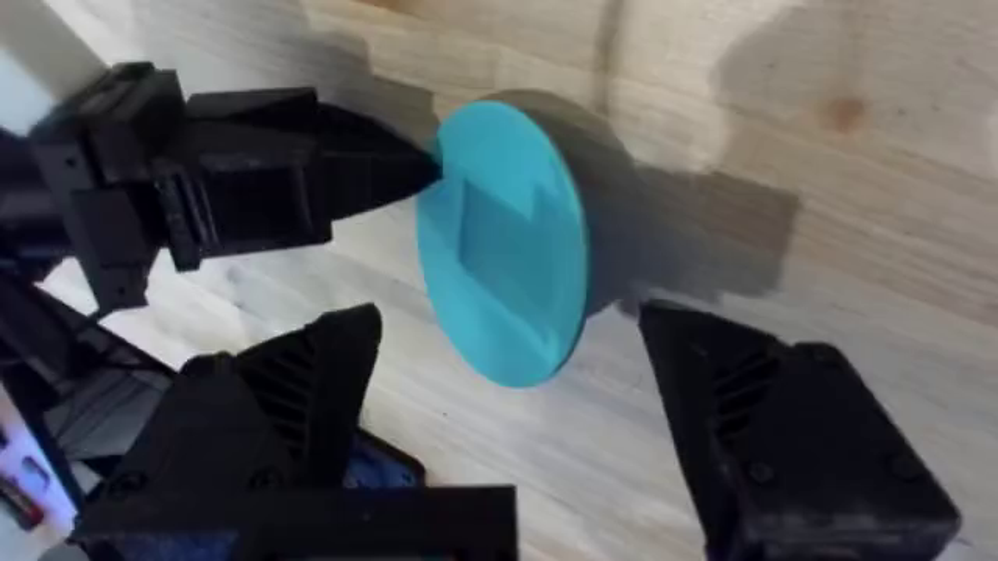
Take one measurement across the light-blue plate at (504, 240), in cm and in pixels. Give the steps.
Actual size ~ 11.1 cm
Edge pixels: (503, 103), (503, 384)
Size in the image = 384 - 103 = 281 px
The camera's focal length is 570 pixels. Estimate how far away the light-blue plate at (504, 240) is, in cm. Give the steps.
Depth = focal length * actual size / size in the image = 570 * 11.1 / 281 = 22.5 cm
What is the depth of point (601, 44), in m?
0.20
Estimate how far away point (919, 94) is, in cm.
16.2
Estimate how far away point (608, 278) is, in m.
0.24
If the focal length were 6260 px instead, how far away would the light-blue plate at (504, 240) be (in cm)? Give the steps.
Depth = focal length * actual size / size in the image = 6260 * 11.1 / 281 = 247.3 cm
